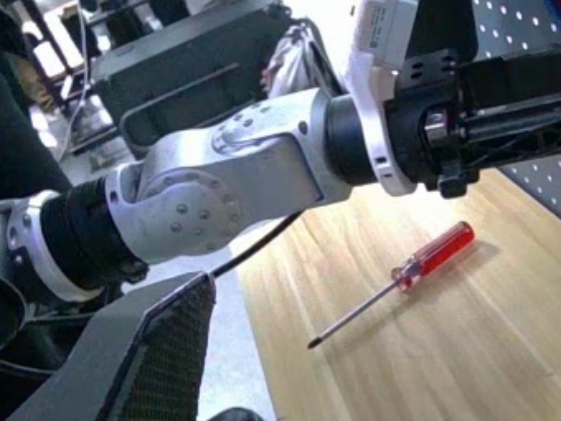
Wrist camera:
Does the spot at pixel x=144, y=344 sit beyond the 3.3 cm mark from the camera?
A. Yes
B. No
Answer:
A
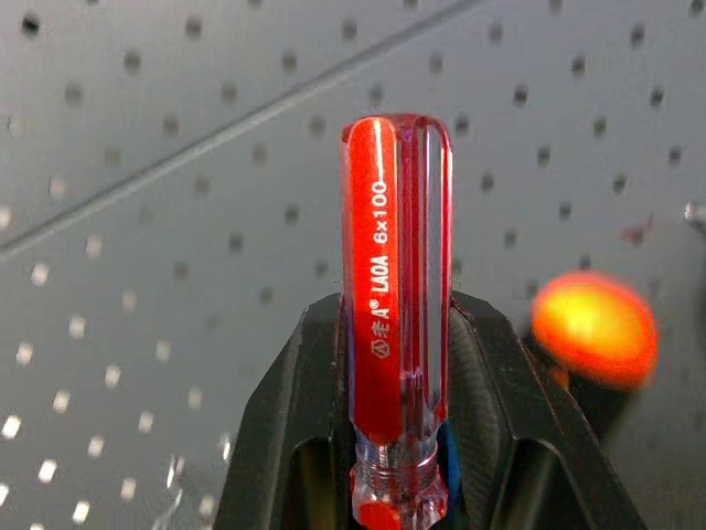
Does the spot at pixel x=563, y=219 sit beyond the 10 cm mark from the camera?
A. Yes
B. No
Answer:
A
